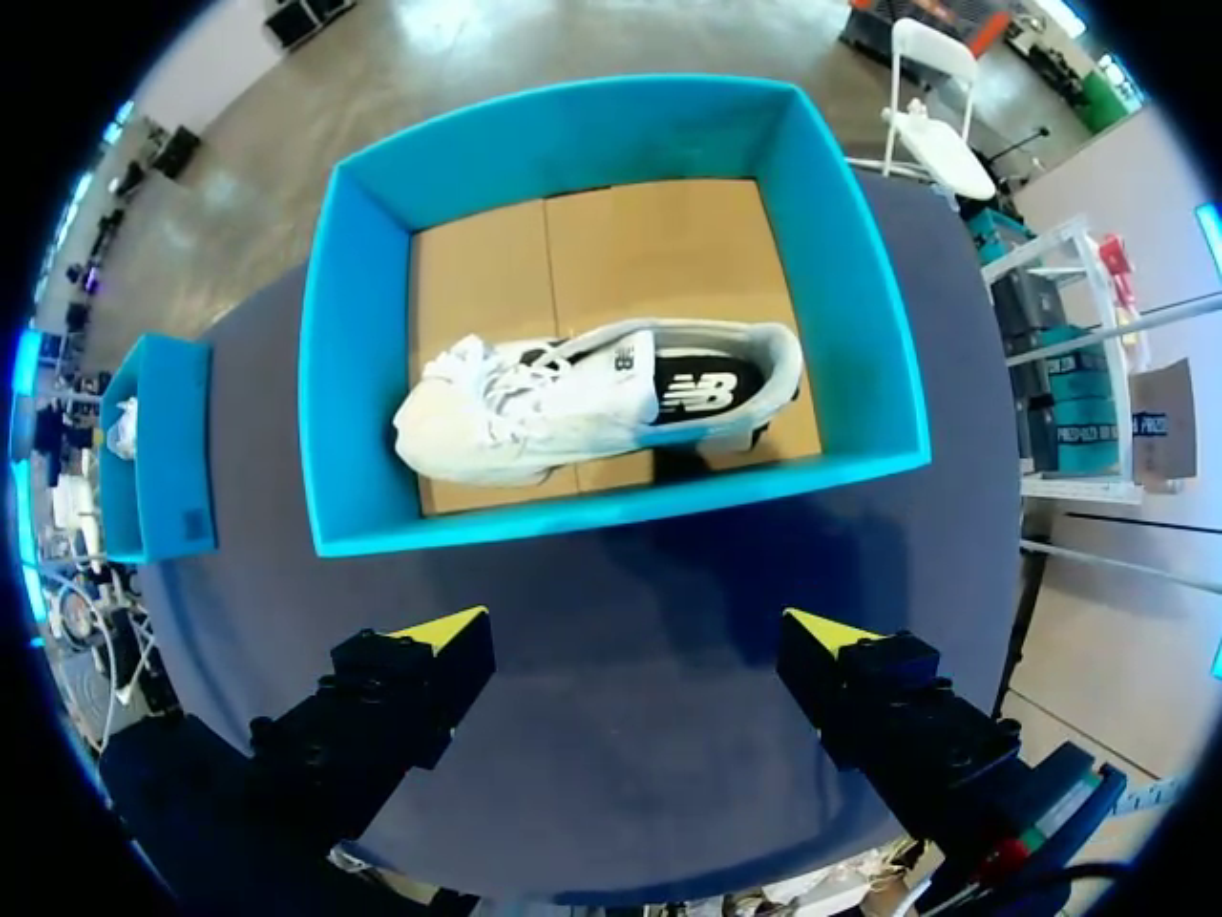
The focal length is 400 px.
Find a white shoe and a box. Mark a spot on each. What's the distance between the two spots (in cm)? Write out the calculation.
White shoe: pixel (499, 415), depth: about 23.8 cm
Box: pixel (592, 134), depth: about 24.0 cm
Difference in the image plane: about 24.2 cm
Depth difference = 24.0 - 23.8 = 0.2 cm
Distance = sqrt(difference in the image plane^2 + depth difference^2) = sqrt(24.2^2 + 0.2^2) = 24.2 cm
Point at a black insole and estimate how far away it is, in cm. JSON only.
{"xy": [697, 386], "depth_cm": 28.0}
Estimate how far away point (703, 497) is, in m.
0.188
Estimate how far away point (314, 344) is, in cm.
18.9
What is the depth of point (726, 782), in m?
0.332
